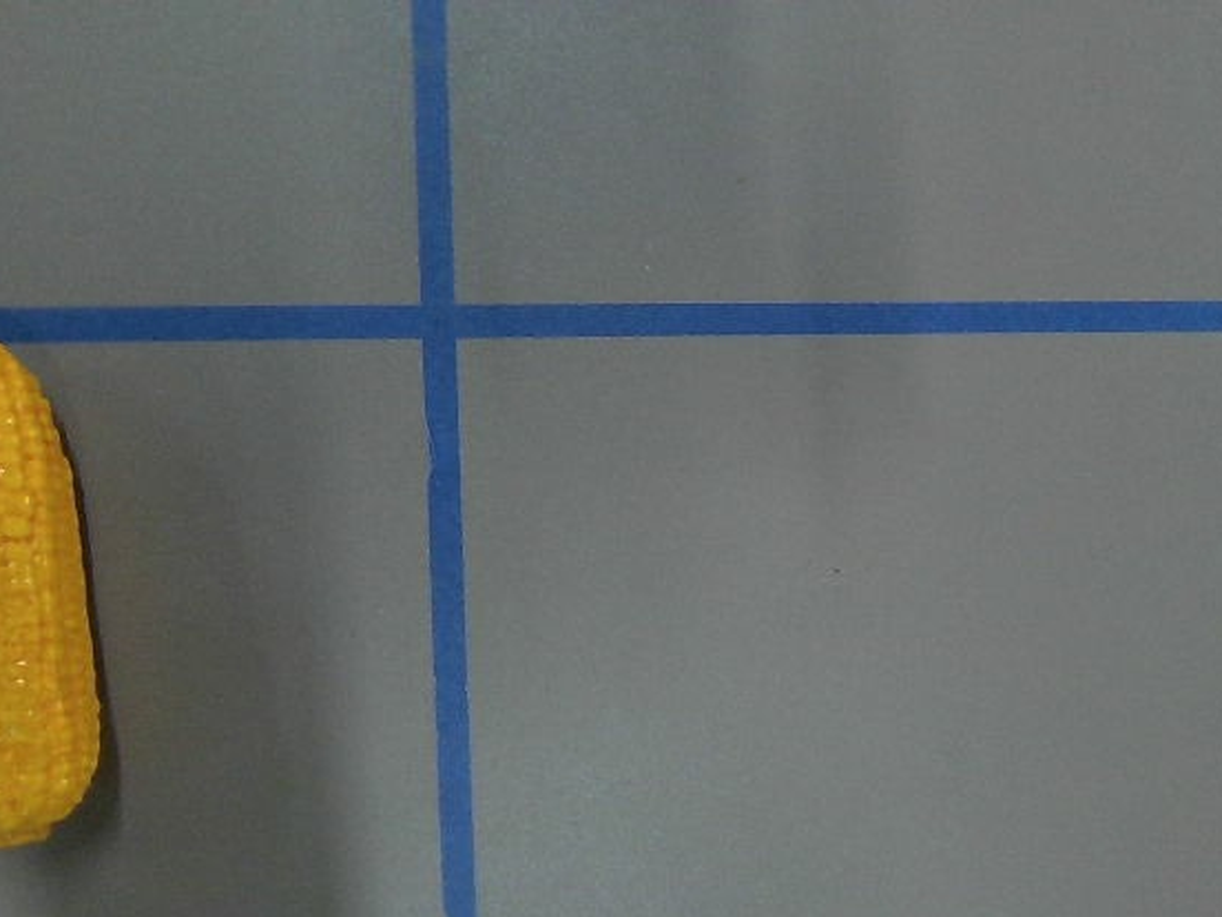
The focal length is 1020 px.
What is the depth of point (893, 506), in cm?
33.1
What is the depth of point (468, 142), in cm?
30.5
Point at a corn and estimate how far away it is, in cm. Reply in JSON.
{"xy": [45, 676], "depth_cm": 26.6}
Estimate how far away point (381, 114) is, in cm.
30.0
